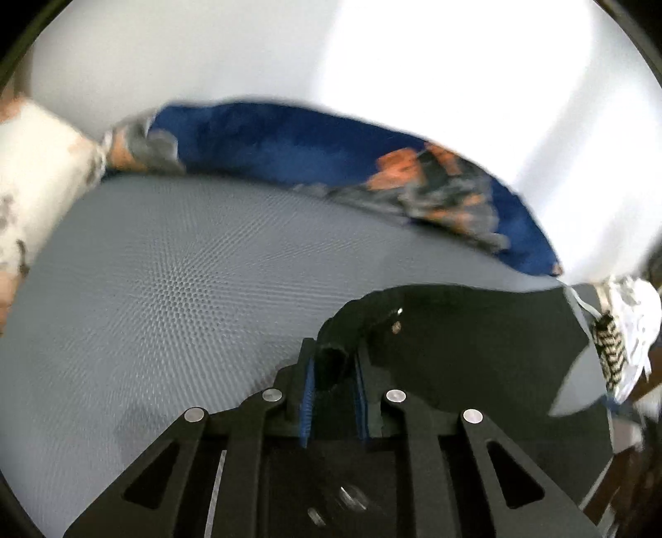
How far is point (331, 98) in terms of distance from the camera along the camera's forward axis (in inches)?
11.89

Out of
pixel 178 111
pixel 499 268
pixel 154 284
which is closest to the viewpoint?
pixel 154 284

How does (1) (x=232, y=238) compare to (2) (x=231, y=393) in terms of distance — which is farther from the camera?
(1) (x=232, y=238)

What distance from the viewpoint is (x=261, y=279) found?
0.772 feet

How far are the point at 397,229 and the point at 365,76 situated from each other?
233mm

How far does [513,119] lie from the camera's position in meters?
0.29

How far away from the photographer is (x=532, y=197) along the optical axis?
1.330ft

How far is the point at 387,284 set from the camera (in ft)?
0.93

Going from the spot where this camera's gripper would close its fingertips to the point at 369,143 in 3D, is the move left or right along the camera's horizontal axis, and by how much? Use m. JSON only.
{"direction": "right", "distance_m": 0.048}

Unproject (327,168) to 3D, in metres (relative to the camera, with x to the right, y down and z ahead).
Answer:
(-0.005, -0.138, 0.298)

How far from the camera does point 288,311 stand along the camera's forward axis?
0.23 meters

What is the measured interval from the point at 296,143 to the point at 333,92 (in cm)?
11.7

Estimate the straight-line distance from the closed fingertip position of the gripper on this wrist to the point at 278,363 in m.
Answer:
0.08

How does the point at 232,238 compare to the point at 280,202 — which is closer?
the point at 232,238

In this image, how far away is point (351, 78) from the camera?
278mm

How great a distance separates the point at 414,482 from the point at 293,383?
0.179 ft

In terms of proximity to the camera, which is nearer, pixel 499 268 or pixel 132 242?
pixel 132 242

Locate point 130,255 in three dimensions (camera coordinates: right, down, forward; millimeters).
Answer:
(-205, -24, 199)

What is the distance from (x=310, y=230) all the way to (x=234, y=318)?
0.14 m

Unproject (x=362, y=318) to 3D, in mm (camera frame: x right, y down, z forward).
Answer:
(16, 21, 133)

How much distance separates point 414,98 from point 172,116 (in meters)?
0.35

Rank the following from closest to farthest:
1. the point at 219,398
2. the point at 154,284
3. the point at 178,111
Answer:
the point at 219,398
the point at 154,284
the point at 178,111

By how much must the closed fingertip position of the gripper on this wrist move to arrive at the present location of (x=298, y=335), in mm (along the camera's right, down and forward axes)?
(-29, 14, 83)

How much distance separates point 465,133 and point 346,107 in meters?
0.20

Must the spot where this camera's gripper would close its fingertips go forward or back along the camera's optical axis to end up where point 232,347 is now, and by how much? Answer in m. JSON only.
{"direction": "forward", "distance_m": 0.058}

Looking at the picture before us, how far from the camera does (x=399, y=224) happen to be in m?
0.36

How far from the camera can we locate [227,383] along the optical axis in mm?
170
